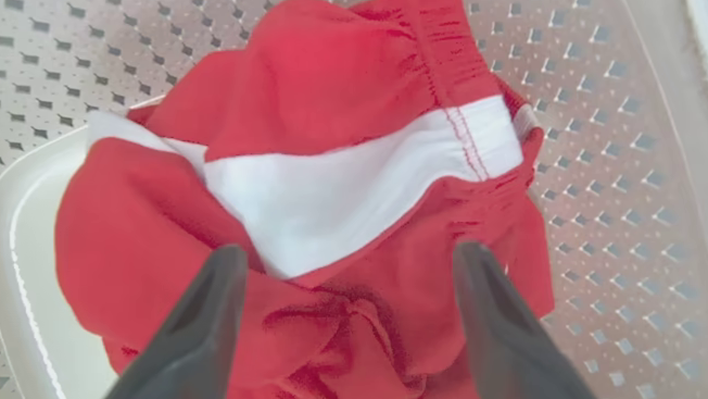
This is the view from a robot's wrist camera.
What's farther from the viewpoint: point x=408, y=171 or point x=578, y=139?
point x=578, y=139
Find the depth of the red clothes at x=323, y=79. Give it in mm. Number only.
153
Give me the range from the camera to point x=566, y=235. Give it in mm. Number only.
252
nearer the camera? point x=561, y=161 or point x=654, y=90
point x=654, y=90
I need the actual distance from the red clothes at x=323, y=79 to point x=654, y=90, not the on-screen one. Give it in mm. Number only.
119
